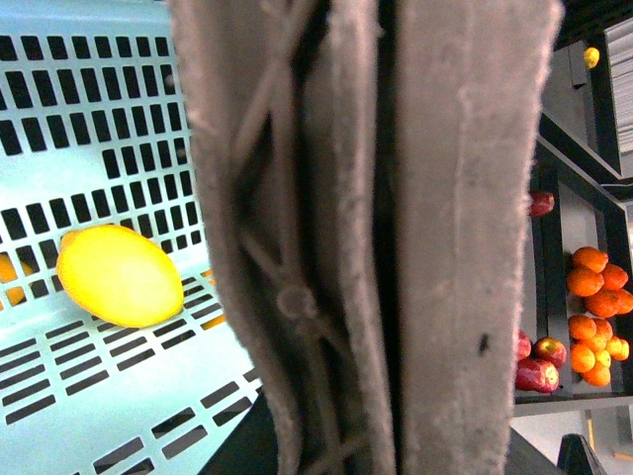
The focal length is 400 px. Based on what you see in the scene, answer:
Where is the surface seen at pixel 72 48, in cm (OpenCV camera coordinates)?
(-15.6, -12.4, 25.0)

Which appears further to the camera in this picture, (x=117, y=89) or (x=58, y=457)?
(x=117, y=89)

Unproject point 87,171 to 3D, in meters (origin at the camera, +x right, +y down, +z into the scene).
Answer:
(-0.155, -0.049, 0.266)

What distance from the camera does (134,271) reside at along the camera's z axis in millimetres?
256

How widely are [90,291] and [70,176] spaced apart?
79 mm

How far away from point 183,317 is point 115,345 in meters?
0.047

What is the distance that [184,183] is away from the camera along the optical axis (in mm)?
311

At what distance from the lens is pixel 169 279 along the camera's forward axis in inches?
10.80

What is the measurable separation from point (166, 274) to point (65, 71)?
0.142 m

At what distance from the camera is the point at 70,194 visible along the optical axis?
0.263 m

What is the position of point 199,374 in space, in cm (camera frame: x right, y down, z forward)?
(-7.3, 8.3, 24.7)

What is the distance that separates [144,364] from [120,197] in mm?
121

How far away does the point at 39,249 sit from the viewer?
265 mm

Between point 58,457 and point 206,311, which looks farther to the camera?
point 206,311

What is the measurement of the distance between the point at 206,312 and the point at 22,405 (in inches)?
4.62

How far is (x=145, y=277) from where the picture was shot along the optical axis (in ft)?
0.856

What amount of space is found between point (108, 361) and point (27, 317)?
75mm

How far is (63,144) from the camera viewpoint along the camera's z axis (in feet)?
0.842

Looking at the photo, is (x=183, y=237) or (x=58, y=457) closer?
(x=58, y=457)

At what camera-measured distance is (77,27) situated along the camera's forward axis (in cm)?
23.8

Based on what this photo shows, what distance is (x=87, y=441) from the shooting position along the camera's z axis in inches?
8.16
